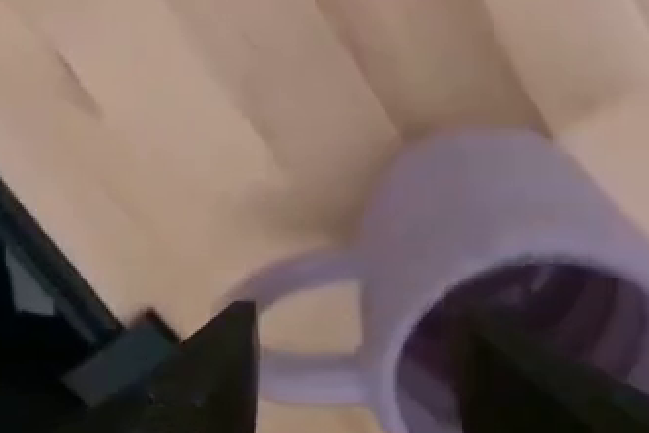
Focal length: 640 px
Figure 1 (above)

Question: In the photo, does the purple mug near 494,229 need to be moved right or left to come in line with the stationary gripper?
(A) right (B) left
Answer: (B) left

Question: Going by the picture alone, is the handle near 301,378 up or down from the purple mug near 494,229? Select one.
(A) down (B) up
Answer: (A) down

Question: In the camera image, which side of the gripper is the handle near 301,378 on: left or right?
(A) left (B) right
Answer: (A) left

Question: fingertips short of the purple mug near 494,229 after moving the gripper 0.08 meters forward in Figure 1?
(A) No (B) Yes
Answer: (A) No

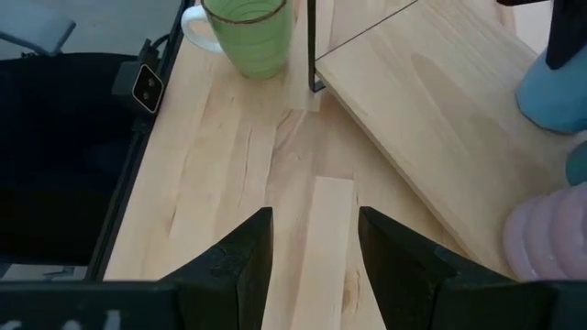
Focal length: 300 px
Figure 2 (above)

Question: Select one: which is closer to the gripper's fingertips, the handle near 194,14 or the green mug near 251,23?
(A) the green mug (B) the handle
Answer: (A) the green mug

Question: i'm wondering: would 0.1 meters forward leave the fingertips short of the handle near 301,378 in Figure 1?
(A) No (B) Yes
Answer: (A) No

